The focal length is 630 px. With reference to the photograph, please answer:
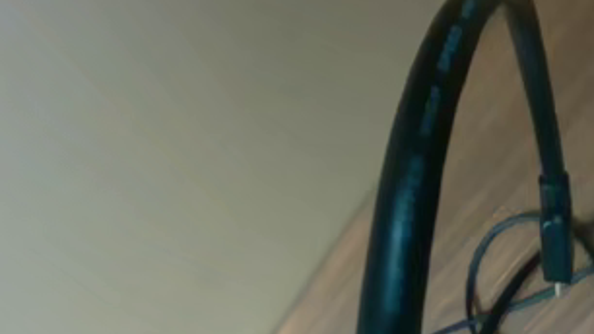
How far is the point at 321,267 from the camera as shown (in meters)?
0.648

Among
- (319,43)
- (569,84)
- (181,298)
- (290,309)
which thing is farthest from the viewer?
(290,309)

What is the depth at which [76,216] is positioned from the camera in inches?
20.69

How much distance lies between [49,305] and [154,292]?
88 millimetres

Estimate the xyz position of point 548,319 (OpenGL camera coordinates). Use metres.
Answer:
(0.181, -0.109, -0.430)

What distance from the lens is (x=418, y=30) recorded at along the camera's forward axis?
21.44 inches

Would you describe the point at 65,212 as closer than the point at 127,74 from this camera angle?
No

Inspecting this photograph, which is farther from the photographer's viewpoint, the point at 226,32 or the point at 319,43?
the point at 319,43

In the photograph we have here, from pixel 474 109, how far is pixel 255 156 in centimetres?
19.6

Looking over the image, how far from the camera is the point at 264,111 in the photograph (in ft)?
1.758

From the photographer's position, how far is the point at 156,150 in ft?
1.708

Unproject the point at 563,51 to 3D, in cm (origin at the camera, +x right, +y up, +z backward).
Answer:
(21.3, 9.2, -48.9)

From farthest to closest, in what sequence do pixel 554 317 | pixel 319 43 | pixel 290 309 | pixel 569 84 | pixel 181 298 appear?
1. pixel 290 309
2. pixel 181 298
3. pixel 319 43
4. pixel 569 84
5. pixel 554 317

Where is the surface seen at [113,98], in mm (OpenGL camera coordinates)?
(-134, 50, -486)

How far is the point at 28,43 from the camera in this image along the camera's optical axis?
446 millimetres

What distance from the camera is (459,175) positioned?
537mm

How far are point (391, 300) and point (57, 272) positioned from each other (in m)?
0.525

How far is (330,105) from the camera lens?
55.5 centimetres

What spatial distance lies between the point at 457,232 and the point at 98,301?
325mm

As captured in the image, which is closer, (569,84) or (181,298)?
(569,84)

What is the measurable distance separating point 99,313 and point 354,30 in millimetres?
340

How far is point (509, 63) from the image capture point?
20.83 inches

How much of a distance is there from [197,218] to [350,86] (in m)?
0.178
